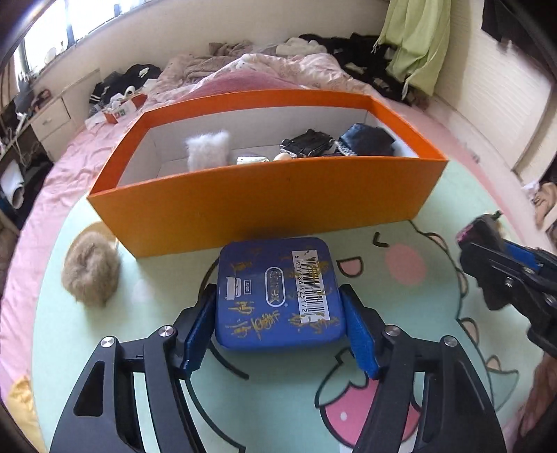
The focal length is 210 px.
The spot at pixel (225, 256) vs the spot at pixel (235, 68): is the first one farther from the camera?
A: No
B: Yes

A

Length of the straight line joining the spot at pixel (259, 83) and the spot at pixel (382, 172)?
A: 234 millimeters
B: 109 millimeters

A

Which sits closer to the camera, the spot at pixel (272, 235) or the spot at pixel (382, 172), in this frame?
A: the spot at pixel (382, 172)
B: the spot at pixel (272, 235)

A

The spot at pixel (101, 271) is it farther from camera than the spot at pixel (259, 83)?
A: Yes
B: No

B

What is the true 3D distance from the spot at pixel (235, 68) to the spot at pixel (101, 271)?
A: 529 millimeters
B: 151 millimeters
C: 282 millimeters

A

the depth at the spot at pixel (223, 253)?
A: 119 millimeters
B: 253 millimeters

A

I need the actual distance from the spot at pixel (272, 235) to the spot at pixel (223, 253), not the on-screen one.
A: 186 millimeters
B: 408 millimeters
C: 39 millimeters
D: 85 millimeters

C

